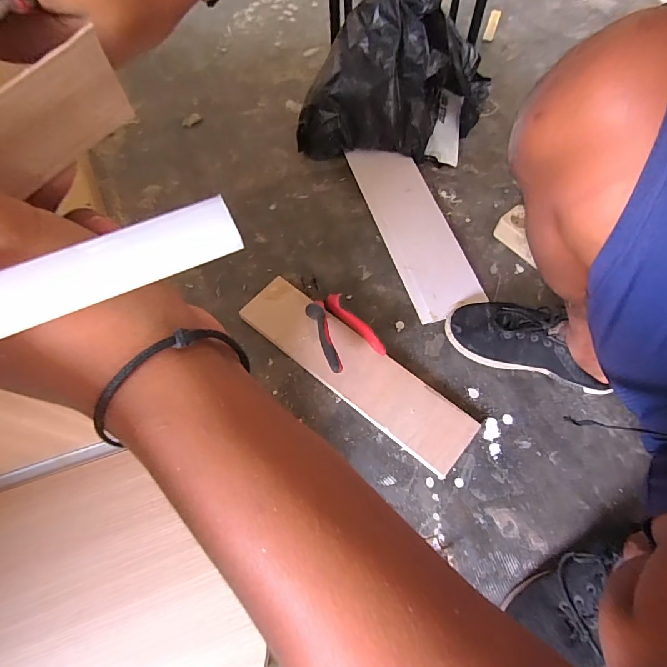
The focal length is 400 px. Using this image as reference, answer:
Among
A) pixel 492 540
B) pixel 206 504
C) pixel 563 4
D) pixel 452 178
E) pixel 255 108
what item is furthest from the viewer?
pixel 563 4

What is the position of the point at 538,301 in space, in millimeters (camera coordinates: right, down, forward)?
(343, -50, 659)

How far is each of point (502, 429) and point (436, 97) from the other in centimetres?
59.6

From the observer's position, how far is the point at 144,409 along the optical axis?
0.383 feet

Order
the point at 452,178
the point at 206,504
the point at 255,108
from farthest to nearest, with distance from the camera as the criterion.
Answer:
the point at 255,108 → the point at 452,178 → the point at 206,504

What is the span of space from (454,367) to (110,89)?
21.65 inches

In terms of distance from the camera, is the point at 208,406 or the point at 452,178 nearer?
the point at 208,406

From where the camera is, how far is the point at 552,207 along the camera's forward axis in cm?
31.5

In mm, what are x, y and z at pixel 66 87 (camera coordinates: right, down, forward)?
(-92, -84, 152)

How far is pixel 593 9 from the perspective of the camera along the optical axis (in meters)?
1.09

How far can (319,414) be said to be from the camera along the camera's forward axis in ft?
1.94

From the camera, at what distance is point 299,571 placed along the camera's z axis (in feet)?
0.34

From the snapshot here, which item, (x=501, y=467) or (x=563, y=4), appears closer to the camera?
(x=501, y=467)

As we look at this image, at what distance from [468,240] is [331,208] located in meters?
0.26

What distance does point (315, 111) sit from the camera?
756 millimetres

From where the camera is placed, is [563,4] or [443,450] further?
[563,4]

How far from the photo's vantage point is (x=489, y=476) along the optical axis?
537 mm

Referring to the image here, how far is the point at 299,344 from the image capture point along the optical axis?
626mm

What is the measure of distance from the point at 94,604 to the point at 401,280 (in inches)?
23.38

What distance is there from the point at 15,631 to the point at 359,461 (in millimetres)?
410

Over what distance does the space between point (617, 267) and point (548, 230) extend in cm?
6.1

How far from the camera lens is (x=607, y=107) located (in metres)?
0.25

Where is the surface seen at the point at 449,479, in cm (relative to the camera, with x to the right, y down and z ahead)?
(16.3, 20.6, 53.7)
